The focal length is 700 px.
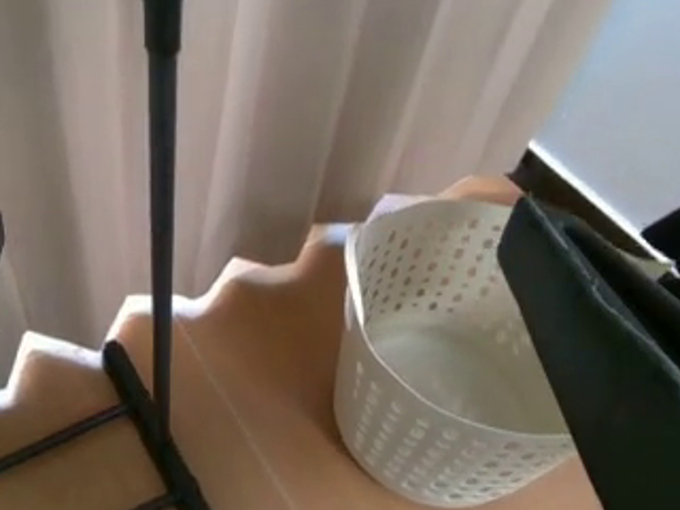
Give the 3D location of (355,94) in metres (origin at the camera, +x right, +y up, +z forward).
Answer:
(0.019, 0.245, 1.093)

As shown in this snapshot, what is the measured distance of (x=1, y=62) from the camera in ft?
2.26

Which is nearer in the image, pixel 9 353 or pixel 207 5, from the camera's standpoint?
pixel 207 5

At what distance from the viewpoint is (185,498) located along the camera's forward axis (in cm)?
101.5

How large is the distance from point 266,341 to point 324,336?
0.11 m

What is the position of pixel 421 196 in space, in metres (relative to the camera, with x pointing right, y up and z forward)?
(0.160, 0.122, 1.519)

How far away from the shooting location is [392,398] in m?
0.90

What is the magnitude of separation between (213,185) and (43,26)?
40.5 centimetres

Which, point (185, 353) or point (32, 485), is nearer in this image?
point (32, 485)

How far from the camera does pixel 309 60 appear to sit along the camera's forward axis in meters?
0.97

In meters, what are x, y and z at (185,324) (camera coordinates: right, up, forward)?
(-0.281, -0.125, 1.247)

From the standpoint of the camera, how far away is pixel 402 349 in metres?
1.28

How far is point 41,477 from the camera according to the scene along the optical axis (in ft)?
3.31

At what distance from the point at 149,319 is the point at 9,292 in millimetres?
288

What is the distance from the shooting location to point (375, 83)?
110.8 cm

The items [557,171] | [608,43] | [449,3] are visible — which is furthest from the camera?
[557,171]

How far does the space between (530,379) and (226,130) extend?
0.65m

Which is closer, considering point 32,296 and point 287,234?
point 32,296

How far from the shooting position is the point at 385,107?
46.33 inches

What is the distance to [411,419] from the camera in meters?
0.91

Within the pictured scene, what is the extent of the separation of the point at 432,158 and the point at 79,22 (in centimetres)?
84.1

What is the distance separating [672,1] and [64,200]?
1.02 metres

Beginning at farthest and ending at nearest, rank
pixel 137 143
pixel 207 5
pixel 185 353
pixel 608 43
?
1. pixel 608 43
2. pixel 185 353
3. pixel 137 143
4. pixel 207 5
